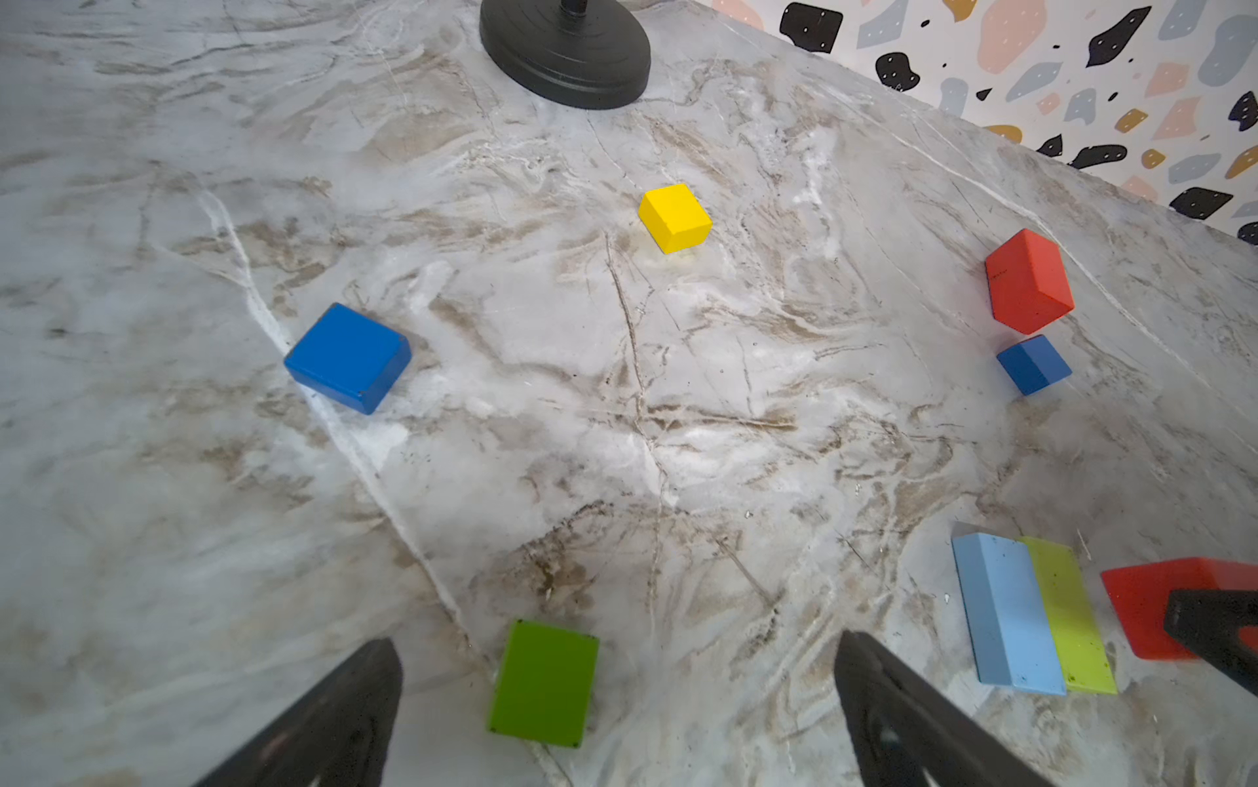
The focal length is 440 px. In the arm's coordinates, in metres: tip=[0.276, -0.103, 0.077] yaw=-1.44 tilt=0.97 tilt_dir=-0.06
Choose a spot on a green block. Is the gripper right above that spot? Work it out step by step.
Green block: at (548, 662)
Spot straight below the gripper: (570, 667)
Offset right in the picture ≈ -0.007 m
Offset up in the picture ≈ 0.001 m
Picture right, in the arm's axes = (cos(yaw), sin(yaw)) = (cos(-1.44), sin(-1.44)) = (0.130, -0.991)
Picture up, in the arm's axes = (-sin(yaw), cos(yaw)) = (0.991, 0.130)
Move = offset right × picture right + offset up × picture up = -0.007 × (0.130, -0.991) + 0.001 × (0.991, 0.130) = (0.000, 0.007) m
Target = tip + move = (0.276, -0.103) + (0.000, 0.007) = (0.276, -0.096) m
Distance to move = √(0.000² + 0.007²) = 0.007 m
Lined up (within 0.02 m)? 0.007 < 0.02, so yes
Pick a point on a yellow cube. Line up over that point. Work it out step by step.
Yellow cube: at (670, 211)
Spot straight below the gripper: (570, 667)
Offset right in the picture ≈ 0.044 m
Offset up in the picture ≈ 0.207 m
Picture right, in the arm's axes = (cos(yaw), sin(yaw)) = (cos(-1.44), sin(-1.44)) = (0.130, -0.991)
Picture up, in the arm's axes = (-sin(yaw), cos(yaw)) = (0.991, 0.130)
Move = offset right × picture right + offset up × picture up = 0.044 × (0.130, -0.991) + 0.207 × (0.991, 0.130) = (0.211, -0.017) m
Target = tip + move = (0.276, -0.103) + (0.211, -0.017) = (0.487, -0.120) m
Distance to move = √(0.211² + (-0.017)²) = 0.212 m
Lined up to begin with (within 0.02 m)? 0.212 ≥ 0.02, so no
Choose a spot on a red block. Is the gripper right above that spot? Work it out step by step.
Red block: at (1032, 299)
Spot straight below the gripper: (570, 667)
Offset right in the picture ≈ 0.294 m
Offset up in the picture ≈ 0.197 m
Picture right, in the arm's axes = (cos(yaw), sin(yaw)) = (cos(-1.44), sin(-1.44)) = (0.130, -0.991)
Picture up, in the arm's axes = (-sin(yaw), cos(yaw)) = (0.991, 0.130)
Move = offset right × picture right + offset up × picture up = 0.294 × (0.130, -0.991) + 0.197 × (0.991, 0.130) = (0.233, -0.266) m
Target = tip + move = (0.276, -0.103) + (0.233, -0.266) = (0.509, -0.369) m
Distance to move = √(0.233² + (-0.266)²) = 0.354 m
Lined up (within 0.02 m)? 0.354 ≥ 0.02, so no
